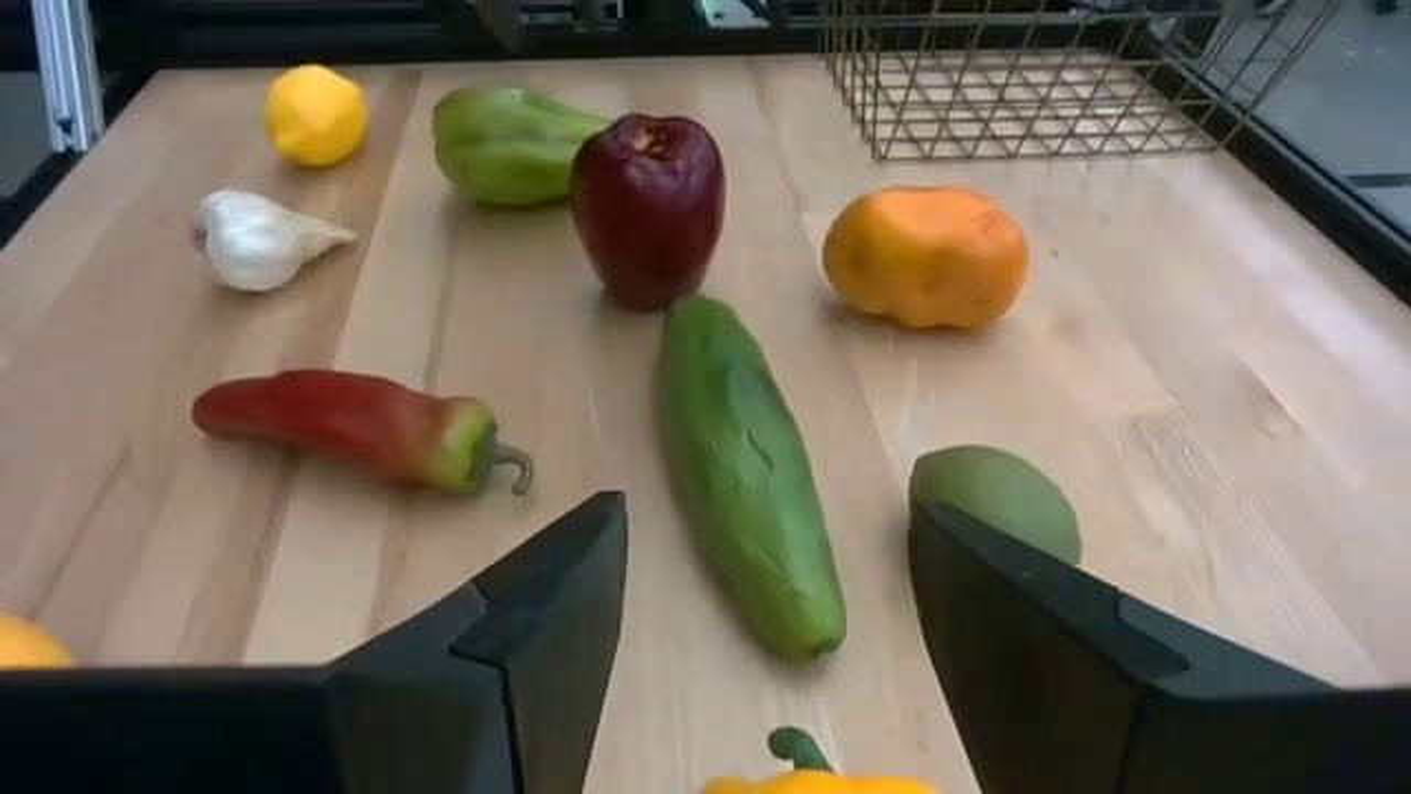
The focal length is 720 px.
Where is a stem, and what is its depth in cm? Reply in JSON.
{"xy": [790, 742], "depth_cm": 18.5}
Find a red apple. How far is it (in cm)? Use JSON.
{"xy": [649, 168], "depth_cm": 29.5}
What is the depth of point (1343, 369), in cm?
33.6
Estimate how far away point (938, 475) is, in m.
0.25
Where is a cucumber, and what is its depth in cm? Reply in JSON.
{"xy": [733, 442], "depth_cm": 24.7}
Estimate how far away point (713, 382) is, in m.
0.26
